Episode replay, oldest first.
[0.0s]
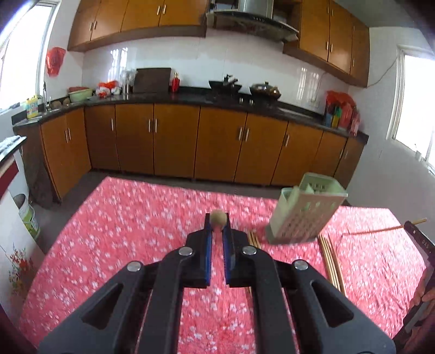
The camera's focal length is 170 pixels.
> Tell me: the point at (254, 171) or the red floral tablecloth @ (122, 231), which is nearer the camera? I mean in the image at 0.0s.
the red floral tablecloth @ (122, 231)
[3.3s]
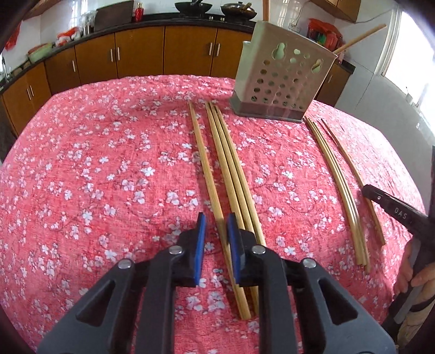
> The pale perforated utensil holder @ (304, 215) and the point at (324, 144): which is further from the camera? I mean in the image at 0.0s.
the point at (324, 144)
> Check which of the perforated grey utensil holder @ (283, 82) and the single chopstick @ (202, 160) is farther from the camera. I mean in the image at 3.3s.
the perforated grey utensil holder
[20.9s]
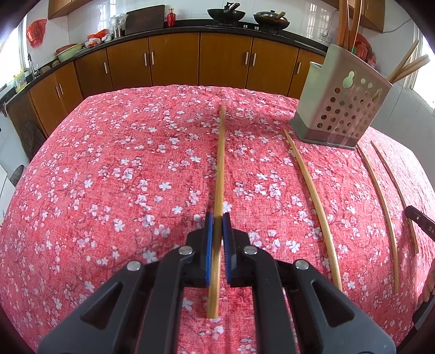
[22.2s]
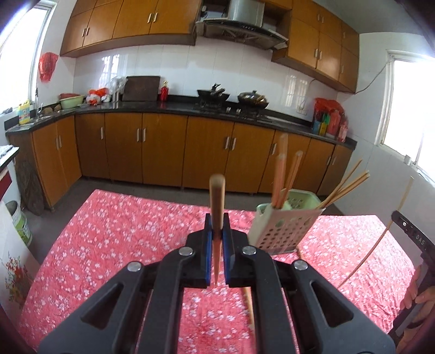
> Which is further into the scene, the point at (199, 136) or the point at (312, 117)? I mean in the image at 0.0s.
the point at (312, 117)
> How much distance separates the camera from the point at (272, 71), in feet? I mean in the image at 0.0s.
5.0 feet
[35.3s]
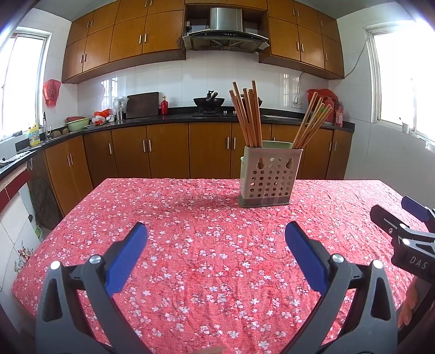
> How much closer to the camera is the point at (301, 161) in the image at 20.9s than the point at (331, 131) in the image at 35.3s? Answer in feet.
4.3 feet
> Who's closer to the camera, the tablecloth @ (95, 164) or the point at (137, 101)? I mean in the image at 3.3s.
the tablecloth @ (95, 164)
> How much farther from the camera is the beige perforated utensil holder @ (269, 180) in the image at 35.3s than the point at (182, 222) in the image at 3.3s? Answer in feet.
0.8 feet
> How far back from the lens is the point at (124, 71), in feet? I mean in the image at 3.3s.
3.2 feet
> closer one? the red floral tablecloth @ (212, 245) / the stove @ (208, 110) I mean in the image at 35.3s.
the red floral tablecloth
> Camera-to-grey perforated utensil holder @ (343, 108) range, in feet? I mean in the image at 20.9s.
0.5 feet
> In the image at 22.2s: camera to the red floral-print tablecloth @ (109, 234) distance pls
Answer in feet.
1.0 feet
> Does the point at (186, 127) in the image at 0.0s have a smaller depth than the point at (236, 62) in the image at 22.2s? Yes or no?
yes
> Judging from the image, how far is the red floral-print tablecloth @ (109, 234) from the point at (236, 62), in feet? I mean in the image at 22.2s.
6.3 feet
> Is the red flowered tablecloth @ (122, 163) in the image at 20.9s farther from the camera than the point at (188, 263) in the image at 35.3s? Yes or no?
no
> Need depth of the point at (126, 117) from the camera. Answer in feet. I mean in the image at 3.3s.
0.6 feet
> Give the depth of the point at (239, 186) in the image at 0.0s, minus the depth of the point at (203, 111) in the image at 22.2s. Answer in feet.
1.1 feet
